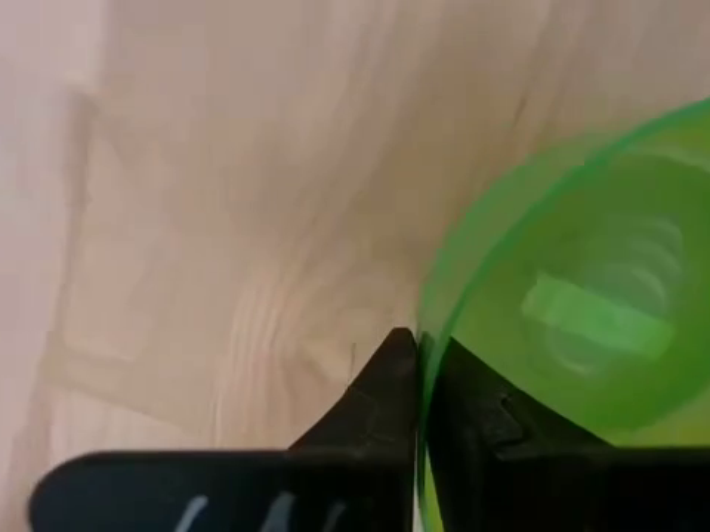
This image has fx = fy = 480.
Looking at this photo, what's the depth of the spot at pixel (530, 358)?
13.0 cm
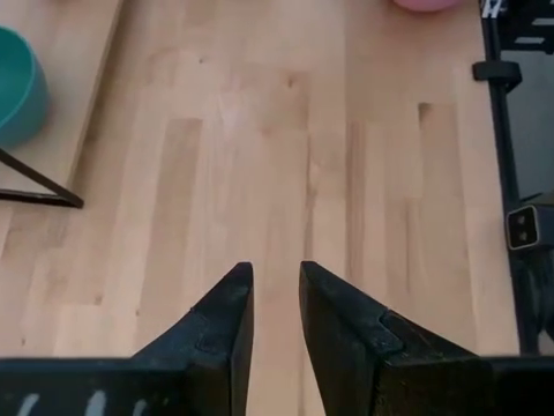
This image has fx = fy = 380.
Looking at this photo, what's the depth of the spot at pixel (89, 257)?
43.6 cm
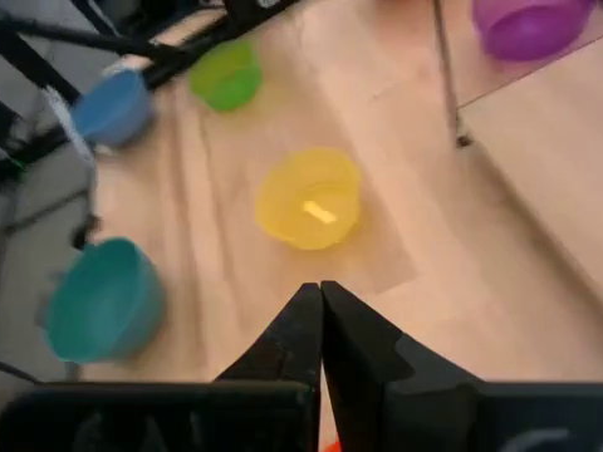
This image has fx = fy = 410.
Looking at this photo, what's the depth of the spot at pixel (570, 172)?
33.2 cm
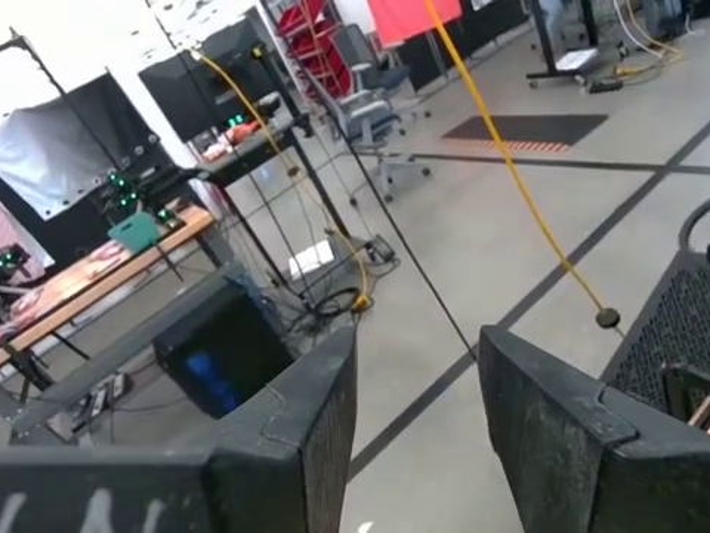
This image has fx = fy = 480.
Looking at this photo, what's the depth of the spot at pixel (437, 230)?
289.9 cm
